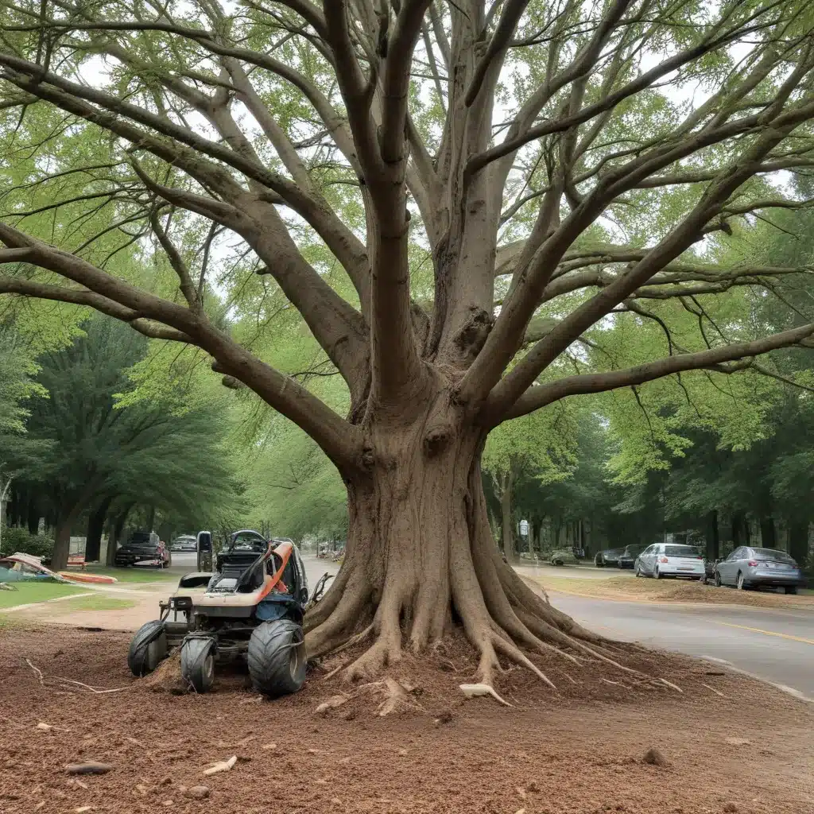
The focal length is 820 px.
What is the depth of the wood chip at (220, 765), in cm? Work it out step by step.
Endpoints: (203, 774), (237, 760)
Real span ≈ 21.6 cm
Span in the image = √((237 - 203)² + (774 - 760)²) = 37 px
Depth = focal length × real span / span in the image = 820 × 21.6 / 37 = 478.7 cm
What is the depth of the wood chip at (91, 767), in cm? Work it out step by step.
Endpoints: (65, 769), (113, 767)
Real span ≈ 27.8 cm
Span in the image = √((113 - 65)² + (769 - 767)²) = 48 px
Depth = focal length × real span / span in the image = 820 × 27.8 / 48 = 474.9 cm
